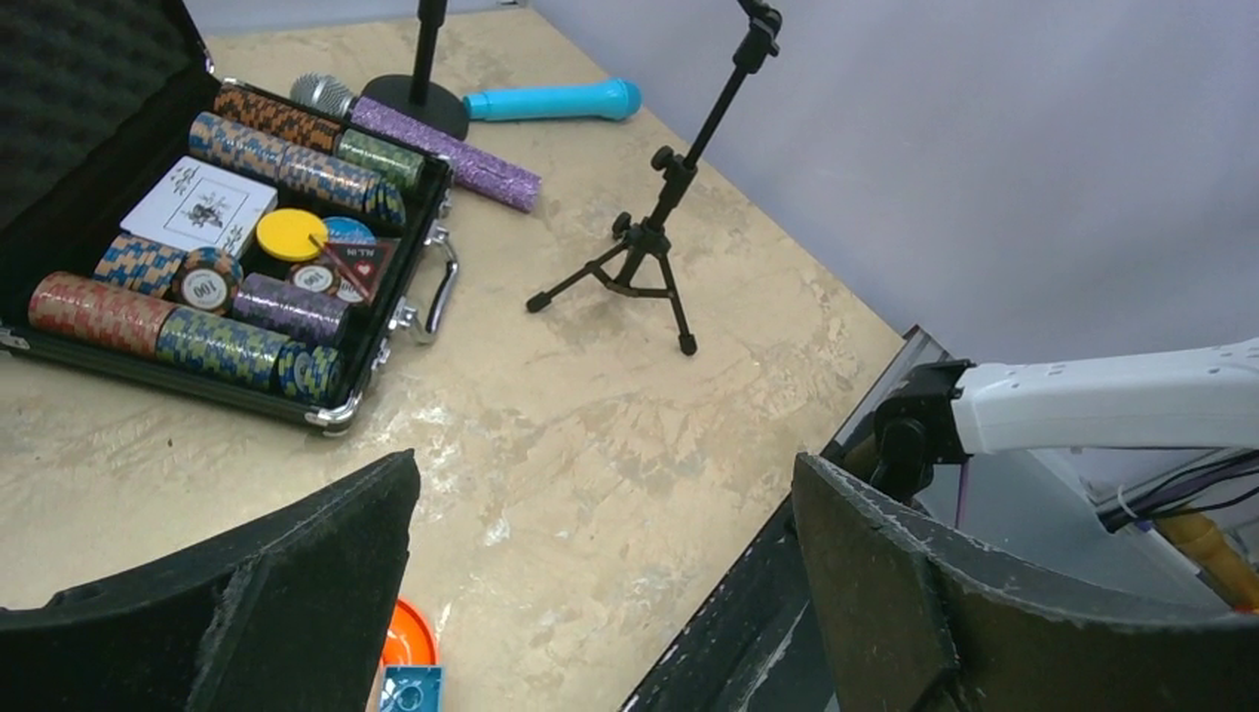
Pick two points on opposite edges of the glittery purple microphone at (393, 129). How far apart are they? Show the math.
Real size ~ 23.7 cm
Endpoints: (295, 83), (536, 197)
Size in the image = sqrt((536 - 295)**2 + (197 - 83)**2) = 267 px
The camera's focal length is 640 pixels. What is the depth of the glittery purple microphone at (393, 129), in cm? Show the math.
Depth = focal length * real size / size in the image = 640 * 23.7 / 267 = 56.8 cm
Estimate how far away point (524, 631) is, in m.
0.42
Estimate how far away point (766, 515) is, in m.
0.55
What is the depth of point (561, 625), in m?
0.43
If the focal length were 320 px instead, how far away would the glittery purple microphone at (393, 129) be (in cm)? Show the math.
Depth = focal length * real size / size in the image = 320 * 23.7 / 267 = 28.4 cm
